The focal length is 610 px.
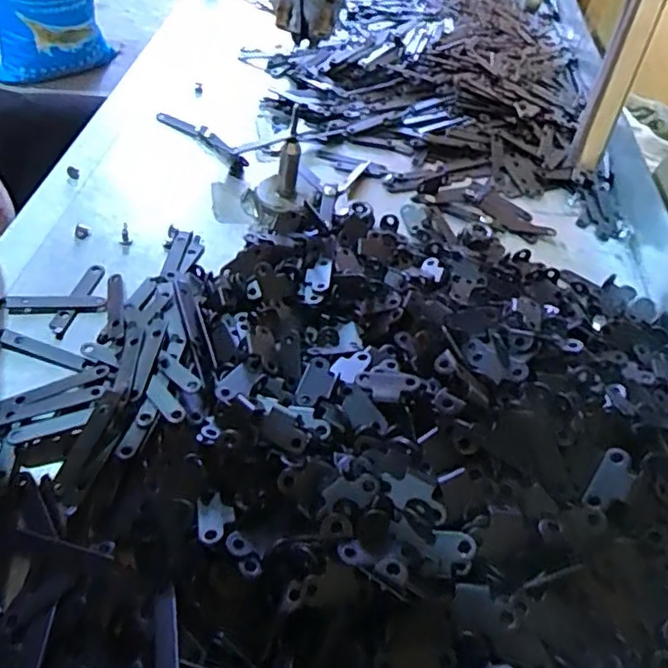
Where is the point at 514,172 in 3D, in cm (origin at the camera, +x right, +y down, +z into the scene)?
(13.5, -12.1, 46.9)

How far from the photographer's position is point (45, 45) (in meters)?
1.761

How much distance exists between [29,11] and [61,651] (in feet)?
6.507

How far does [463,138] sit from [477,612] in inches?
14.46

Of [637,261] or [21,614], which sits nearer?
[21,614]

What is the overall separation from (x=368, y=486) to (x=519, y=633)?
7.0 centimetres

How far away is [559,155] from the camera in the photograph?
1.604 feet

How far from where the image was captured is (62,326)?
305 mm

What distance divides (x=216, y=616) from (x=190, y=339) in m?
0.131

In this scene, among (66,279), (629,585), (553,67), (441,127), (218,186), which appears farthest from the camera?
(553,67)

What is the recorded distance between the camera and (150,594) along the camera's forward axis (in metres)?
0.224

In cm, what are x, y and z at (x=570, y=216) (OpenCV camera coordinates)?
(16.8, -8.4, 45.0)

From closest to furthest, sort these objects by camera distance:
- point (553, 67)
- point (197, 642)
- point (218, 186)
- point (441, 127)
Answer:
point (197, 642) → point (218, 186) → point (441, 127) → point (553, 67)

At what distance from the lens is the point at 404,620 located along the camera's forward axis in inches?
8.39

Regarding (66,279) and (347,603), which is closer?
(347,603)

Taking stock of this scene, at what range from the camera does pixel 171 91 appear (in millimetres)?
473

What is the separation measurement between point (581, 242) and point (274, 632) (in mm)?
333

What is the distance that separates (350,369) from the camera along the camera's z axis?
11.44 inches

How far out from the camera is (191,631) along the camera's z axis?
0.214 meters

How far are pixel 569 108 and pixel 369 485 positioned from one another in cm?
42.3

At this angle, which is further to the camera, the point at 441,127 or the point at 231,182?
the point at 441,127

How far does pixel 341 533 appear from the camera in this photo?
0.737 feet

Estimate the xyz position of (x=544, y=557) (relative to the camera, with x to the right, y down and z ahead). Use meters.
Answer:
(0.075, 0.080, 0.227)
